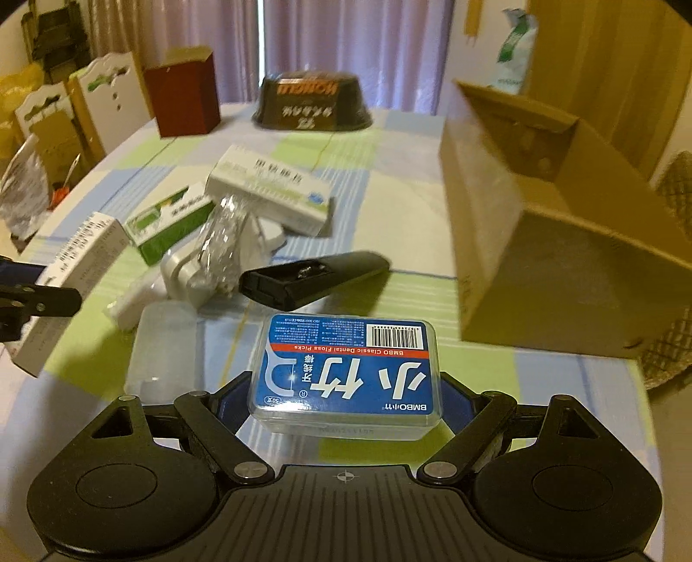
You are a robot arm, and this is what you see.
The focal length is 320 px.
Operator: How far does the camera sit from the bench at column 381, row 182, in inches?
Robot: approximately 15.0 in
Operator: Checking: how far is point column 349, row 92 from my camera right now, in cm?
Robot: approximately 44.1 cm
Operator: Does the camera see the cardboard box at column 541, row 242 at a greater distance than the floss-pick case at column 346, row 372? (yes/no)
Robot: yes
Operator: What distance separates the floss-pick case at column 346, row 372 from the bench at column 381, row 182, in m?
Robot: approximately 0.316 m
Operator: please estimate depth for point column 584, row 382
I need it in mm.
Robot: approximately 217 mm
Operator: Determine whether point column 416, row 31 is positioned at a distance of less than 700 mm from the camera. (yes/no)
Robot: no
